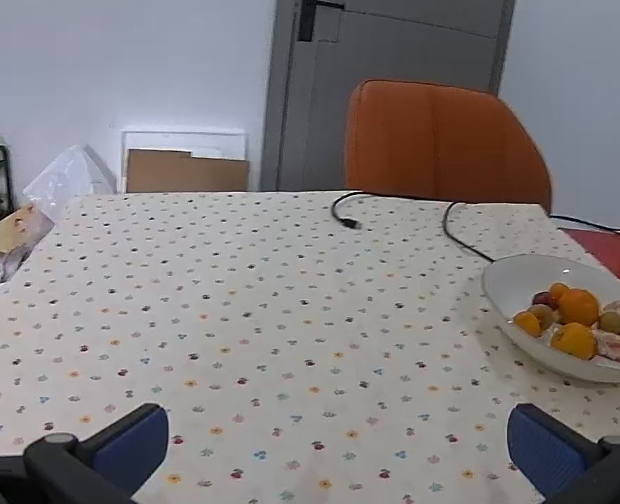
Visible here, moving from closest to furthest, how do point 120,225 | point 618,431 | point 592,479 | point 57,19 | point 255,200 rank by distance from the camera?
point 592,479 → point 618,431 → point 120,225 → point 255,200 → point 57,19

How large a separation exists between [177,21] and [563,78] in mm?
1319

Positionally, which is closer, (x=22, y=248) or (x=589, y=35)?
(x=589, y=35)

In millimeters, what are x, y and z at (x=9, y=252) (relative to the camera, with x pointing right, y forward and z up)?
(-1067, 1620, 14)

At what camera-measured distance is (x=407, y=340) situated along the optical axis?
43.2cm

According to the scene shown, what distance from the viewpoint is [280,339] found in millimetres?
417

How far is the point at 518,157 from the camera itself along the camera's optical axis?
94.6 cm

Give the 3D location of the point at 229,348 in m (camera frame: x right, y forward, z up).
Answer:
(-0.063, 0.400, -0.075)

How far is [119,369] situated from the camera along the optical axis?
0.36 m

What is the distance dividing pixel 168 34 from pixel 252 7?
307 millimetres

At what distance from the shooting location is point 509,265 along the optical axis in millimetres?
506

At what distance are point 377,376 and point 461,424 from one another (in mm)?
77

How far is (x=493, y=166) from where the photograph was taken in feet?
3.11

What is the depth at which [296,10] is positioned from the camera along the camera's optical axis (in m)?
1.69

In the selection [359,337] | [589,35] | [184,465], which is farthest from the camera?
[589,35]

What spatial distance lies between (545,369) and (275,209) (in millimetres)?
394

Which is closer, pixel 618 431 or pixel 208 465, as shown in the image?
pixel 208 465

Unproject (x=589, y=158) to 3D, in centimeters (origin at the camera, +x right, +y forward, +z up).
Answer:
(82.2, 136.3, 29.0)

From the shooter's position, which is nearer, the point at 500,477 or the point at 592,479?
the point at 592,479

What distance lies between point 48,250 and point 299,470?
37.6 centimetres

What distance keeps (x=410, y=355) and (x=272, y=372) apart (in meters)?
0.12

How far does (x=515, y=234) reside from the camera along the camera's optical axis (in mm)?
683

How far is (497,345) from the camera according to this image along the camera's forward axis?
17.06 inches
